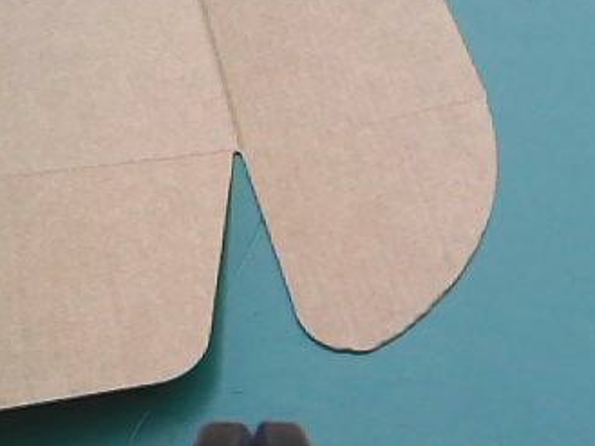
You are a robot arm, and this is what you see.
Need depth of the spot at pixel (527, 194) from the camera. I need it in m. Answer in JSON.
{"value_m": 0.334}

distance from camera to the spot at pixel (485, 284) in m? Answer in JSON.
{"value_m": 0.314}

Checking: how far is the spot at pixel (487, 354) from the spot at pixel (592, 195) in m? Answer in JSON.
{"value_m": 0.076}

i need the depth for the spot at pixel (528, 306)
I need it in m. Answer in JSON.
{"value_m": 0.309}

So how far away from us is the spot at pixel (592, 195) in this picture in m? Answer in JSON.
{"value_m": 0.333}

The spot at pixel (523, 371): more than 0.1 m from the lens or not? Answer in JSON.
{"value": true}

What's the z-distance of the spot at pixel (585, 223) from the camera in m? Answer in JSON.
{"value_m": 0.327}

